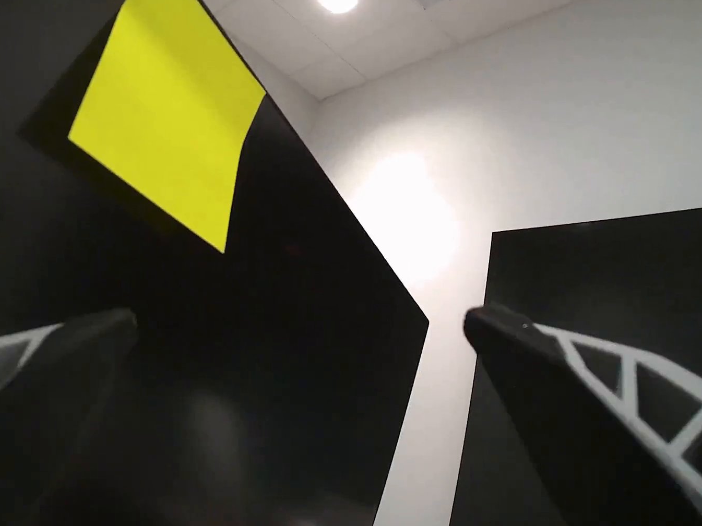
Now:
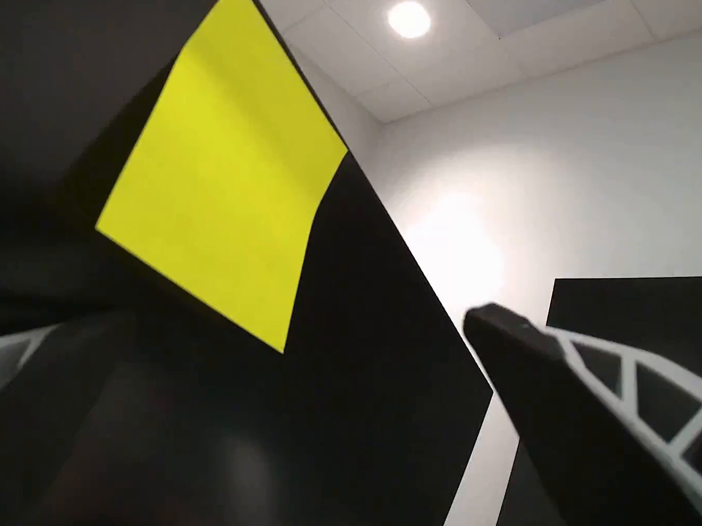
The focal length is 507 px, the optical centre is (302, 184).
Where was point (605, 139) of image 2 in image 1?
[529, 97]
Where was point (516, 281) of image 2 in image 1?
[459, 240]
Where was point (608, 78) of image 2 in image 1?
[529, 39]
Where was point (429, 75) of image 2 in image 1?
[360, 49]
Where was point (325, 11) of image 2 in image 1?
out of view
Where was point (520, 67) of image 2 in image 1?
[446, 35]
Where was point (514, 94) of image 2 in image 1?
[442, 62]
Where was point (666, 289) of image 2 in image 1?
[595, 232]
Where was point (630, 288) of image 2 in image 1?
[562, 234]
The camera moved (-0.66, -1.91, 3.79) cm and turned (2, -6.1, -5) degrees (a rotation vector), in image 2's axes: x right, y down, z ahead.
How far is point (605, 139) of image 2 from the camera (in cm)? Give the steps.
In image 1: (529, 97)
Lens distortion: too large to triangulate
Estimated depth: about 187.7 cm
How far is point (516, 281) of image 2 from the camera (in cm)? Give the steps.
In image 1: (459, 240)
Lens distortion: small
Corrected for the turn = (459, 240) rotated by (-2, 6.1, 5) degrees = (515, 277)
Disparity in y = 277 - 281 = -4 px, too small to triangulate
Estimated depth: about 182.8 cm
